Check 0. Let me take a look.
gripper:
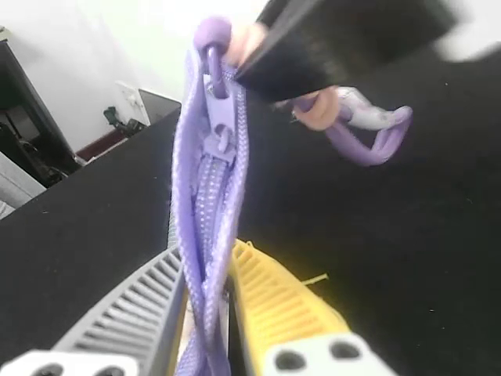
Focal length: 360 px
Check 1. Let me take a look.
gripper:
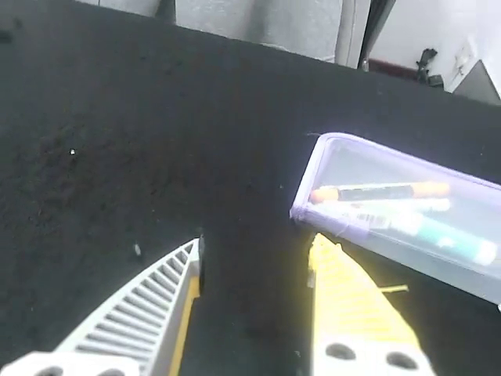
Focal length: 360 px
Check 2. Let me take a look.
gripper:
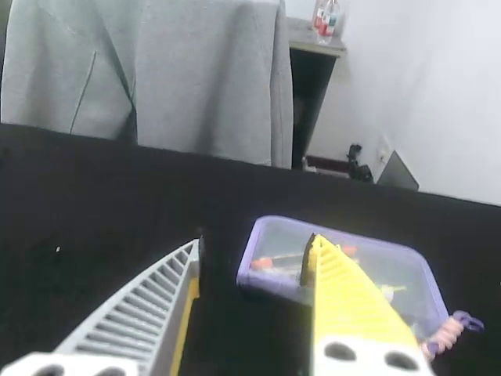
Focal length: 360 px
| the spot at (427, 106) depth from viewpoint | 128.7 centimeters. |
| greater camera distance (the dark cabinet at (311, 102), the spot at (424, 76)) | The dark cabinet at (311, 102). |
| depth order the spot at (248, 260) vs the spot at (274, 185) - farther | The spot at (274, 185). |
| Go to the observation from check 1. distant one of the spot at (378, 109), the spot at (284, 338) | The spot at (378, 109). |
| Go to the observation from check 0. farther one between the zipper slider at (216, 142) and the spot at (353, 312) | The spot at (353, 312). |
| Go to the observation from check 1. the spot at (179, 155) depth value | 33.1 centimeters. |
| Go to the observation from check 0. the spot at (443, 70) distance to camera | 49.5 centimeters. |
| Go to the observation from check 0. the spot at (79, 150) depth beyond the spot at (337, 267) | 133.4 centimeters. |
